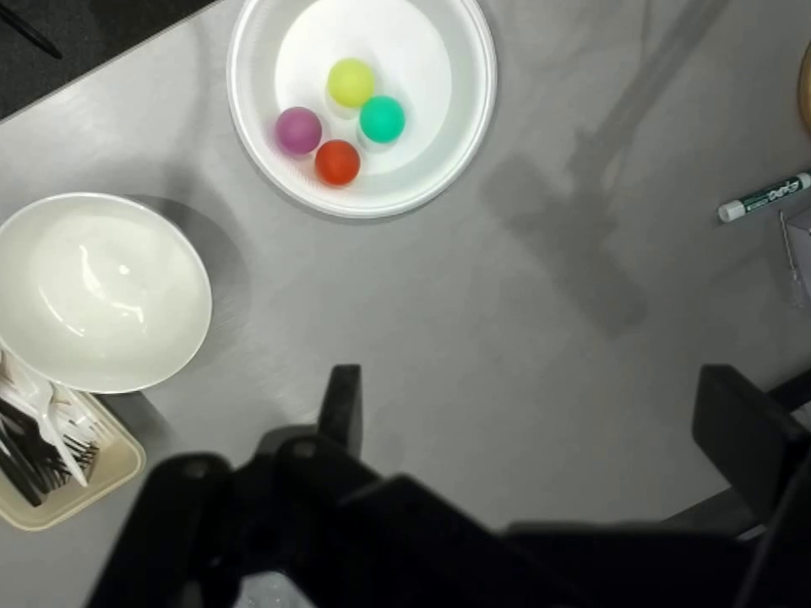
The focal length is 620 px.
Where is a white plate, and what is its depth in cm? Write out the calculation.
Pixel: (421, 39)
Opposite edges: (231, 108), (492, 108)
Span in the image = 492 - 231 = 261 px
Physical span ~ 22.3 cm
Distance from the camera = focal length * physical span / span in the image = 620 * 22.3 / 261 = 53.0 cm
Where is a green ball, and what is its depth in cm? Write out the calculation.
Pixel: (383, 121)
Opposite edges: (383, 96), (383, 143)
Span in the image = 143 - 96 = 47 px
Physical span ~ 3.7 cm
Distance from the camera = focal length * physical span / span in the image = 620 * 3.7 / 47 = 48.8 cm
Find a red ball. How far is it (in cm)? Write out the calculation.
Pixel: (338, 161)
Opposite edges: (337, 140), (337, 186)
Span in the image = 186 - 140 = 46 px
Physical span ~ 3.8 cm
Distance from the camera = focal length * physical span / span in the image = 620 * 3.8 / 46 = 51.2 cm
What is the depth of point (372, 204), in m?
0.573
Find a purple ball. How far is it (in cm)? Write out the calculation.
Pixel: (296, 123)
Opposite edges: (299, 107), (299, 155)
Span in the image = 155 - 107 = 48 px
Physical span ~ 3.8 cm
Distance from the camera = focal length * physical span / span in the image = 620 * 3.8 / 48 = 49.1 cm
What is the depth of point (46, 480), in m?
0.616
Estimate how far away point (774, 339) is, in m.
0.708
